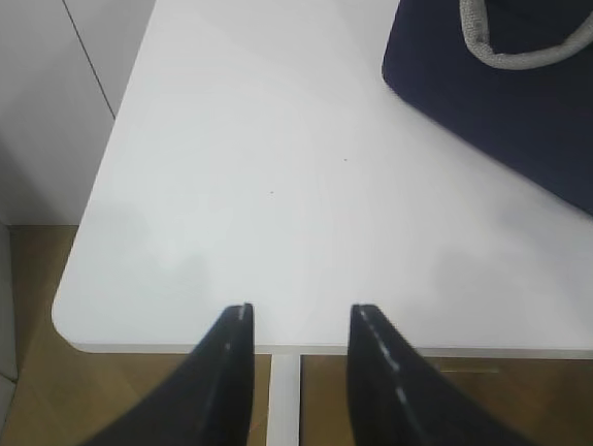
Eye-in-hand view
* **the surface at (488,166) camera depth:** 38cm
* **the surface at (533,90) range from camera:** 32cm
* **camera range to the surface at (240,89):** 44cm
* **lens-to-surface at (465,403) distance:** 8cm
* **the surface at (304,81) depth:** 45cm
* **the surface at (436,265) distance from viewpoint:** 34cm
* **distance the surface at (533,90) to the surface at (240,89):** 24cm
